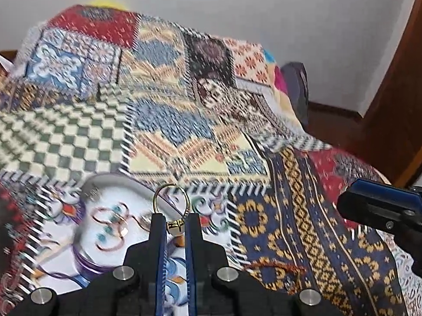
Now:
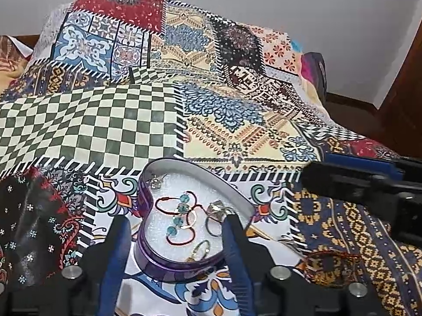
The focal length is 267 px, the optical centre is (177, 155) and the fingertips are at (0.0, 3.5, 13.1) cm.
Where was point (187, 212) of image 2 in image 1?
[119, 221]
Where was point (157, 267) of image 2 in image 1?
[88, 271]
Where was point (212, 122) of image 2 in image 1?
[158, 137]
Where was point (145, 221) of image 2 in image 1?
[81, 229]
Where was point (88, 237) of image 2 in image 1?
[36, 242]
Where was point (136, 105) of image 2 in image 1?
[89, 123]
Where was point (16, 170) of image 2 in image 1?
out of view
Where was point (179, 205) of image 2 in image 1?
[111, 215]
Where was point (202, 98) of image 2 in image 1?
[152, 114]
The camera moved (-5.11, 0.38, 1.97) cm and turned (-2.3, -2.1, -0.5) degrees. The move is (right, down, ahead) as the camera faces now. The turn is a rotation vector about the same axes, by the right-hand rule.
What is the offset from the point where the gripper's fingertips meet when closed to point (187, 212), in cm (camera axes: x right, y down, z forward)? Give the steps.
In image 1: (119, 221)
Lens distortion: small
Without the rotation = (119, 221) rotated by (2.3, 2.1, 0.5) degrees = (129, 209)
Disparity in x = 129 − 187 = -58 px
Pixels from centre = 129 − 177 = -48 px
Depth = (focal length × move right − pixels from centre × move ahead) / disparity = (267 × (-5.11) − (-48) × 1.97) / (-58) = (-1364.37 − (-94.56)) / (-58) = -1269.81 / (-58) = 21.9 cm
Right of the camera = (x − centre x) × depth / focal length = (187 − 177) × 21.9 / 267 = 0.8 cm
Down from the camera = (y − centre y) × depth / focal length = (212 − 155) × 21.9 / 267 = 4.7 cm
From the fingertips = (right, down, depth) − fingertips = (0.8, 4.7, 21.9) − (0.0, 3.5, 13.1) = (0.8, 1.2, 8.8) cm
If I closed now, would that point be between the fingertips? no
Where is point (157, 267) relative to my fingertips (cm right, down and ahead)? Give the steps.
In image 1: (88, 271)
Lens distortion: too large to triangulate
Depth by eye ≈ 17.5 cm
Right of the camera ≈ -1.4 cm
Down from the camera ≈ 7.9 cm
From the fingertips = (right, down, depth) − fingertips = (-1.4, 7.9, 17.5) − (0.0, 3.5, 13.1) = (-1.4, 4.4, 4.4) cm
If I closed now, would that point be between the fingertips? no
